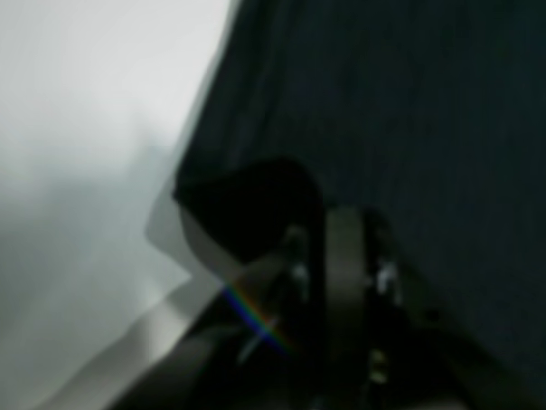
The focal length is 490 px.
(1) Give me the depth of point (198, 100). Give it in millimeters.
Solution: 180
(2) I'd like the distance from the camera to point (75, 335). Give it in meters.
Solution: 0.153
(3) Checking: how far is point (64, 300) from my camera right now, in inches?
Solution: 6.1
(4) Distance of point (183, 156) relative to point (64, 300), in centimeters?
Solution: 5.9
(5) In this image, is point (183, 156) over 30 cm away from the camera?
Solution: Nope.
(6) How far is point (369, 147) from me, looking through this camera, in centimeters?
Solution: 18.2
